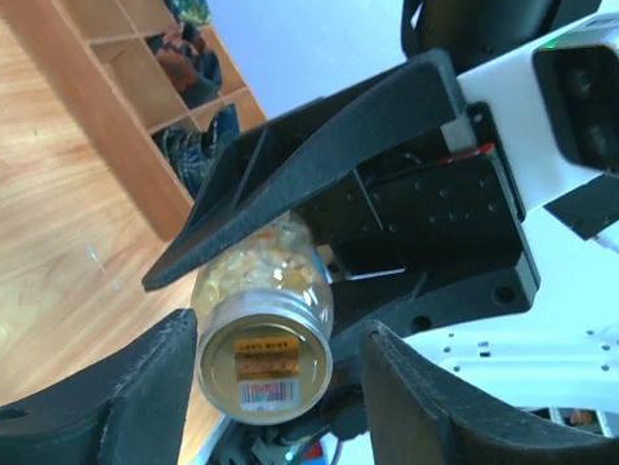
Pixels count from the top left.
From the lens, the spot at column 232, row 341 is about 13.9 cm away.
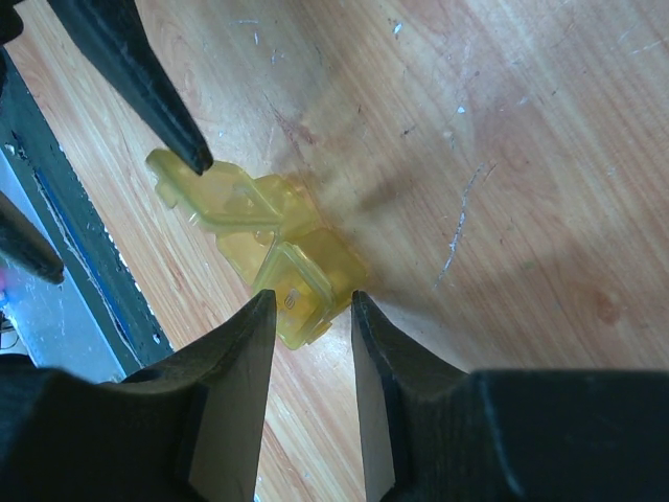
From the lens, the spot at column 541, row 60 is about 9.4 cm away.
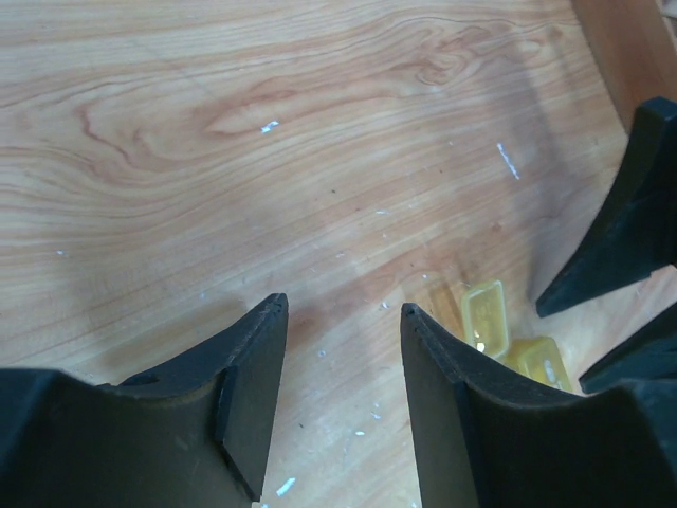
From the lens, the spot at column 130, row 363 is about 14.5 cm away.
